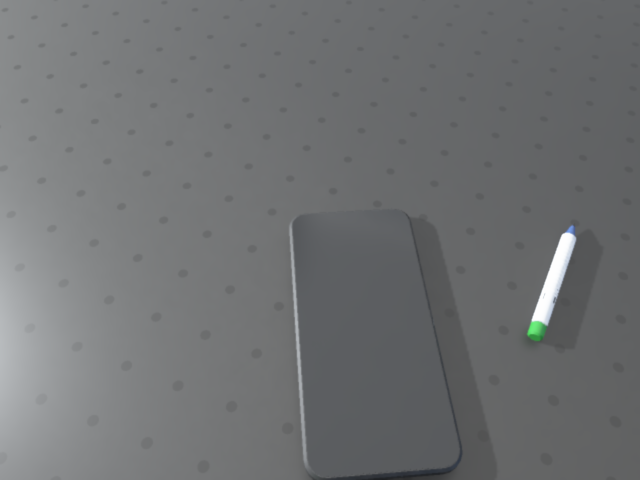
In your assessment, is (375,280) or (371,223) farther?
(371,223)

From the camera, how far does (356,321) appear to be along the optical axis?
0.296m

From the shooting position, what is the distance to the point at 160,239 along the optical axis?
0.336 metres

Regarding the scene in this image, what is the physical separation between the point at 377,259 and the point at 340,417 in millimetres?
96

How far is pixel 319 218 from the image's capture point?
337mm

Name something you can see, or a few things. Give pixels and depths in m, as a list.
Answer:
- pen (552, 285): 0.311 m

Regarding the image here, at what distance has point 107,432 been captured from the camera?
0.268 meters

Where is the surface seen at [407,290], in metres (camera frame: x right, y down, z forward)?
(0.050, 0.029, 0.308)

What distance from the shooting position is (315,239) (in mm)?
328

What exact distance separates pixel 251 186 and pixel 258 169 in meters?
0.016

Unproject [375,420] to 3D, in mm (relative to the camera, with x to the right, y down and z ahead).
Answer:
(27, 89, 265)

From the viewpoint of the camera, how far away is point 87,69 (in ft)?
1.413

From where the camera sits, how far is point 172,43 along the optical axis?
452mm

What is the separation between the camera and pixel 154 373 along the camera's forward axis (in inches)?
11.26

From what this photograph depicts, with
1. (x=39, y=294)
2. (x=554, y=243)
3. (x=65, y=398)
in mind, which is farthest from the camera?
(x=554, y=243)

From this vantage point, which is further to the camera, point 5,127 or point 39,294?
point 5,127

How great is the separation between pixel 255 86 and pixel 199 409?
9.98 inches

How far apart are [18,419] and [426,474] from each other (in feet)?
0.668
